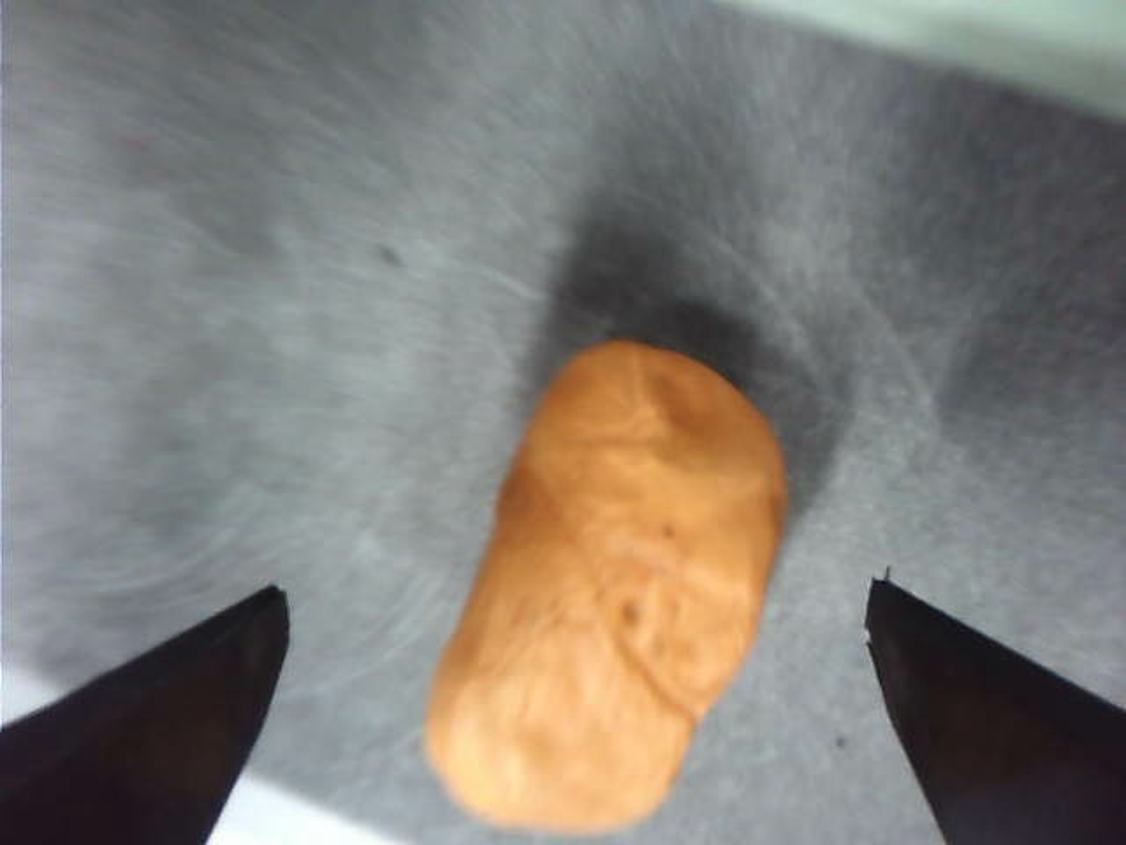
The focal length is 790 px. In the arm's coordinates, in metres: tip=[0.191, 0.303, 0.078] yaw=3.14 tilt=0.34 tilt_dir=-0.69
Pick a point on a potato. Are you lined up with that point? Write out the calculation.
Potato: at (607, 625)
Spot straight below the gripper: (592, 597)
Gap right in the image: about 0.003 m
Gap up in the image: about -0.004 m
Image right, in the arm's axes = (cos(yaw), sin(yaw)) = (cos(3.14), sin(3.14)) = (-1.000, 0.002)
Image up, in the arm's axes = (-sin(yaw), cos(yaw)) = (-0.002, -1.000)
Move = gap right * image right + gap up * image up = 0.003 * (-1.000, 0.002) + (-0.004) * (-0.002, -1.000) = (-0.003, 0.004) m
New position = tip + move = (0.191, 0.303) + (-0.003, 0.004) = (0.188, 0.307) m
Distance to move = sqrt((-0.003)^2 + 0.004^2) = 0.005 m
Lined up (within 0.02 m)? 0.005 < 0.02, so yes
